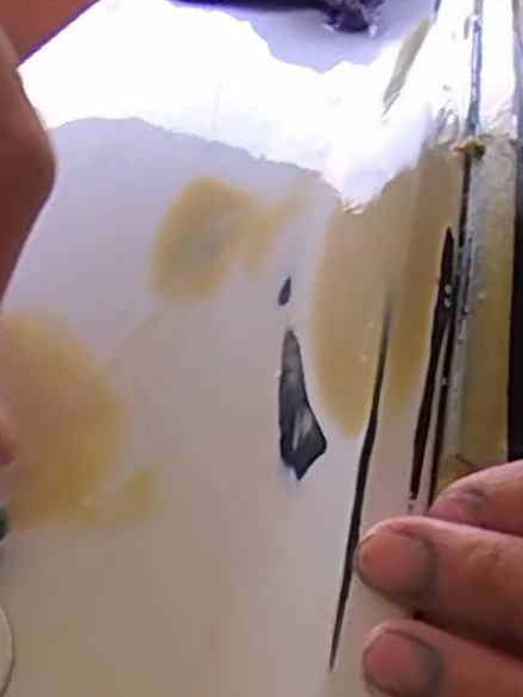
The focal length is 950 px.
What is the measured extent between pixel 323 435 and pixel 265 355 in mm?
29

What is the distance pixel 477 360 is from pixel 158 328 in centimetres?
7.7

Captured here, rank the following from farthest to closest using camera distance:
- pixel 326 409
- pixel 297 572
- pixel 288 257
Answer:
pixel 288 257 → pixel 326 409 → pixel 297 572

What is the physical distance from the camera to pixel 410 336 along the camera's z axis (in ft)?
0.730

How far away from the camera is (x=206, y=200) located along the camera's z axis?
0.272 m

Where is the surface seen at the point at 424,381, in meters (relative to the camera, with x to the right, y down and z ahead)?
(0.036, 0.007, 0.215)

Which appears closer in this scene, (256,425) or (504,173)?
(256,425)

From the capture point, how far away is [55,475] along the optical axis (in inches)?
8.09

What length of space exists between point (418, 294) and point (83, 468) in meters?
0.090

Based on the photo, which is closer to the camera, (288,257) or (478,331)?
(478,331)

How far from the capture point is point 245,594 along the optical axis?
0.189m

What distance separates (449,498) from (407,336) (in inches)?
1.84

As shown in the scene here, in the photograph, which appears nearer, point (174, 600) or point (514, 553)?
point (514, 553)

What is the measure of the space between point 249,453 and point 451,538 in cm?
5.2

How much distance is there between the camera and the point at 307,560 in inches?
7.53

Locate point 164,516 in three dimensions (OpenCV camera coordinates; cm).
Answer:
(-2.1, 3.6, 20.2)

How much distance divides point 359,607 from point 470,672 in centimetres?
2.4

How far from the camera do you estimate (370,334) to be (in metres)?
0.223

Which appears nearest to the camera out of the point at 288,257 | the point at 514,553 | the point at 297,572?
the point at 514,553

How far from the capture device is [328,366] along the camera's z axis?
0.222 meters

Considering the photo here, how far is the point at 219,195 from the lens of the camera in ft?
0.897

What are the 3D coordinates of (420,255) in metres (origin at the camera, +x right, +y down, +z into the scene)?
(0.040, -0.024, 0.242)

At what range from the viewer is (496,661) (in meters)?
0.168
